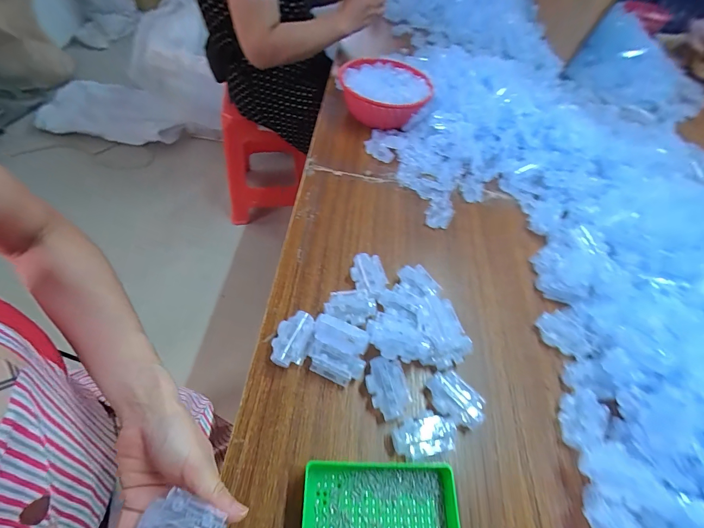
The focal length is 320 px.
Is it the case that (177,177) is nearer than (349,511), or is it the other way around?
(349,511)

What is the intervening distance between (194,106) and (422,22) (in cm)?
91.2

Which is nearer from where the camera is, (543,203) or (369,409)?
(369,409)

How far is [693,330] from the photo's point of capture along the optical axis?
0.393 metres

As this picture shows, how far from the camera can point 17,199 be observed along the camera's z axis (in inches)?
11.38

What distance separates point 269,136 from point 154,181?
645 mm

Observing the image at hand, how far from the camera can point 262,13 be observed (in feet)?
2.285

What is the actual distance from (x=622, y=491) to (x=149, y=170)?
1685mm

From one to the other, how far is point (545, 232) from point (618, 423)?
11.80 inches

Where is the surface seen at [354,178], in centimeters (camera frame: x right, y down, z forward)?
(0.6, -16.3, 61.3)

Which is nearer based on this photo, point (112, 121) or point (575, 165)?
point (575, 165)

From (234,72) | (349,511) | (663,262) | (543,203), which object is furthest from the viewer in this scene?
(234,72)

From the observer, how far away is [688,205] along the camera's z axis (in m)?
0.533

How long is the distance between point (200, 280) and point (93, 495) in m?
1.041

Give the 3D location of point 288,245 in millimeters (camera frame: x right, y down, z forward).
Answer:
(-101, -29, 513)

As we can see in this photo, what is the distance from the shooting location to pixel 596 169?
24.72 inches

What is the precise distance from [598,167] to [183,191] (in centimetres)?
138.2

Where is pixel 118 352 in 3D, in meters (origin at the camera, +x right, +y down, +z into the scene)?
(-0.221, 0.084, 0.305)

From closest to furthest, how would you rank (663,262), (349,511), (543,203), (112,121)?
(349,511)
(663,262)
(543,203)
(112,121)

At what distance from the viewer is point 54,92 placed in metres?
1.481

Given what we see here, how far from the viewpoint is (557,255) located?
1.656 feet

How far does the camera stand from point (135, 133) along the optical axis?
4.759 ft

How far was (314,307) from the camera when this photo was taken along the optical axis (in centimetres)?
45.1
